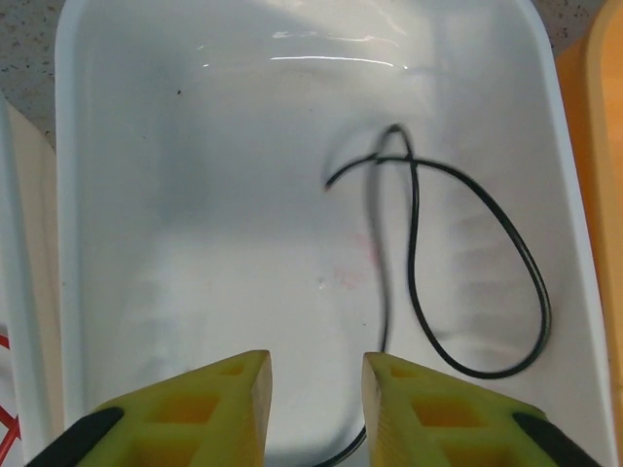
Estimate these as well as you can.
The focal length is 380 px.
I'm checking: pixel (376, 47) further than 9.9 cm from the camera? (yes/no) Yes.
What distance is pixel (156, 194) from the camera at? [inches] 6 in.
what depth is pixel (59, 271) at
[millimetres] 99 mm.
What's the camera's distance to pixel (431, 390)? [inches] 3 in.
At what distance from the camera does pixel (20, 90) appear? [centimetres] 17 cm.
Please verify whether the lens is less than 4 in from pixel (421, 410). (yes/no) Yes.
